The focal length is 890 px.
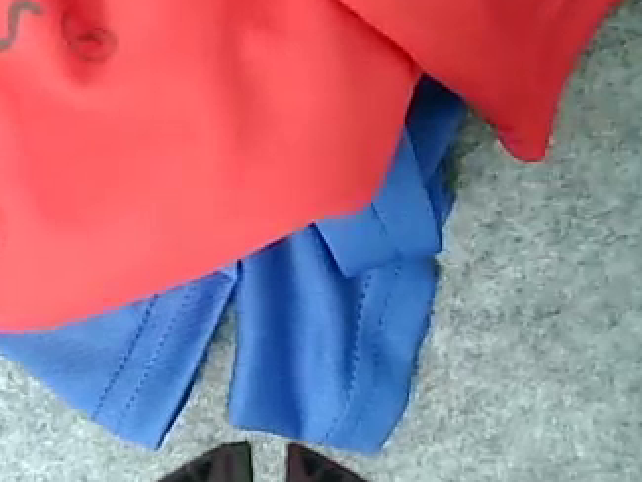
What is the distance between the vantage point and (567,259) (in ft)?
0.776

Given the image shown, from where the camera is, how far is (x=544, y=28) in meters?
0.213

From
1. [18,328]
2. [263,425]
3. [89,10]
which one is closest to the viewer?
[89,10]

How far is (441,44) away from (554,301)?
0.088 m

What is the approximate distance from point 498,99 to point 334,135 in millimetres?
45

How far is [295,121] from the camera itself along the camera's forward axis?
0.556ft

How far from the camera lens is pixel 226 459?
0.124m

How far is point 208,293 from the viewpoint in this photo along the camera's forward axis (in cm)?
20.5

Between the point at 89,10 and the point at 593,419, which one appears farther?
the point at 593,419

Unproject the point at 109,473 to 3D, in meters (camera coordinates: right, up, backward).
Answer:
(-0.061, -0.066, -0.250)

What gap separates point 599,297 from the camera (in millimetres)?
237

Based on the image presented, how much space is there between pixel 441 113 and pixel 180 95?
72mm

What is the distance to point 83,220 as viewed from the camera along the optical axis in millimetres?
179

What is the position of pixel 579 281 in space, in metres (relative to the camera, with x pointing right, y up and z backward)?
(0.068, -0.011, -0.237)

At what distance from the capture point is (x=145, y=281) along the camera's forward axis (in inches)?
7.12

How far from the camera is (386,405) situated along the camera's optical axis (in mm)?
227

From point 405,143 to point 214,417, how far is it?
3.92 inches

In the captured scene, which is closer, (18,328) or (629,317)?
(18,328)

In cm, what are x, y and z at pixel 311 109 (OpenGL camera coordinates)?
(-0.2, 2.5, -17.0)

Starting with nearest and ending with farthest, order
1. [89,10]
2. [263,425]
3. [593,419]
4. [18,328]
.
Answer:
[89,10] → [18,328] → [263,425] → [593,419]

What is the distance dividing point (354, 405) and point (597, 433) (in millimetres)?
69

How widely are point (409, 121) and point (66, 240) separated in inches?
3.18

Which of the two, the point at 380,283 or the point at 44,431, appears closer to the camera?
the point at 380,283
